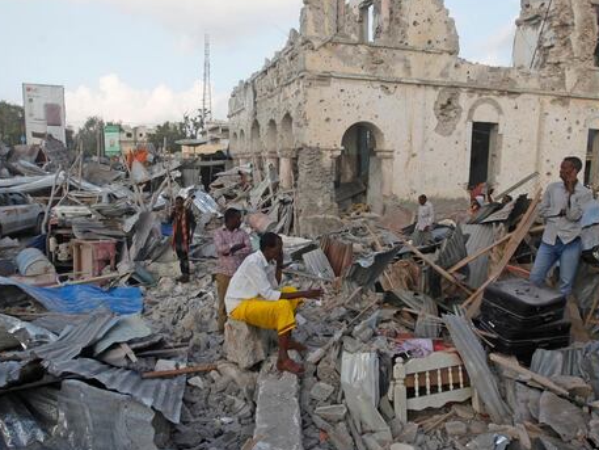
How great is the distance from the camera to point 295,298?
15.5 ft

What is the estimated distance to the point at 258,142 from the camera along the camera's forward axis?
64.9ft

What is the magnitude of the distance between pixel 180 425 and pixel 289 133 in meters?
12.5

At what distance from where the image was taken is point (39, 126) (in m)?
40.1

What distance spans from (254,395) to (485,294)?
239cm

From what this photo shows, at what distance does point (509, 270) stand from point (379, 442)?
11.3ft

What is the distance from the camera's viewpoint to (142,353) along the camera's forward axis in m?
5.00

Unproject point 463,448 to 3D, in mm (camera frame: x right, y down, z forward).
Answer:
(1275, 1735, 3808)

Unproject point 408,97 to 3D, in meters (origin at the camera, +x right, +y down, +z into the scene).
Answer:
(3.02, -3.52, 13.83)

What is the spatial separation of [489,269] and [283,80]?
33.1ft

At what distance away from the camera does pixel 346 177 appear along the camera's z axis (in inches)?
723

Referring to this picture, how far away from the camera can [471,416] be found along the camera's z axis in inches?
165

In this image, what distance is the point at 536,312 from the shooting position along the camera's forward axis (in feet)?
14.3

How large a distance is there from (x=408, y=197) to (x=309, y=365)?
10.1 metres

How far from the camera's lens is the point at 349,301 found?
20.7 feet

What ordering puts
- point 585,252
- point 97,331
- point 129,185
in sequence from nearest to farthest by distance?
1. point 97,331
2. point 585,252
3. point 129,185

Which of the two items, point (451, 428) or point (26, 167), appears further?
point (26, 167)

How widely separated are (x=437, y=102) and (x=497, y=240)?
8.83 meters

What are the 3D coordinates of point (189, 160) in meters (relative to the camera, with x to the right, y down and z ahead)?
(-5.10, -2.96, 23.02)

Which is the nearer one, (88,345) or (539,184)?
(88,345)

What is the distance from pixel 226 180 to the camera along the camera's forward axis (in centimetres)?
1919

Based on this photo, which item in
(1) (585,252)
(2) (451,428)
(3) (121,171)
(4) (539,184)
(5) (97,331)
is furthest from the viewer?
(3) (121,171)

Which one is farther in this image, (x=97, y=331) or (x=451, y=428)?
(x=97, y=331)
